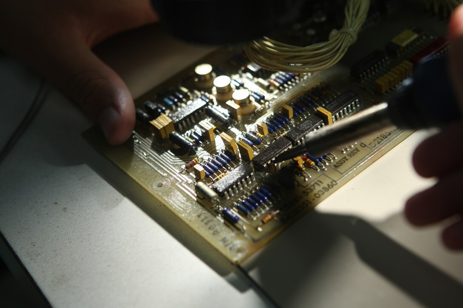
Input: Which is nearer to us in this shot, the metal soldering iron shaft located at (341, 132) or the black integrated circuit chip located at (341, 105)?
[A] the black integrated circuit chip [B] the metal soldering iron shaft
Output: [B] the metal soldering iron shaft
